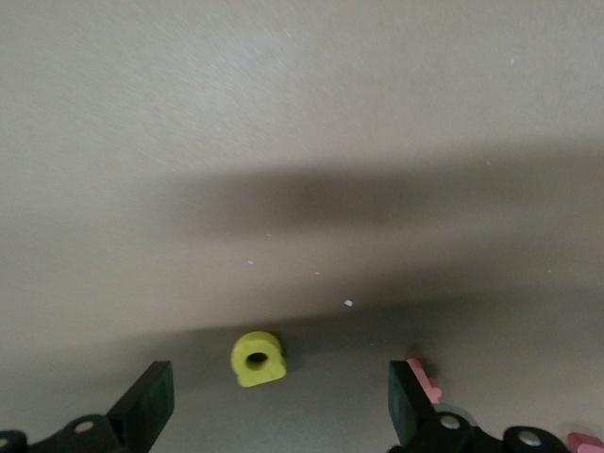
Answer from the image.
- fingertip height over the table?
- 2.3 cm
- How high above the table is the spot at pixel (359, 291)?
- 0.0 cm
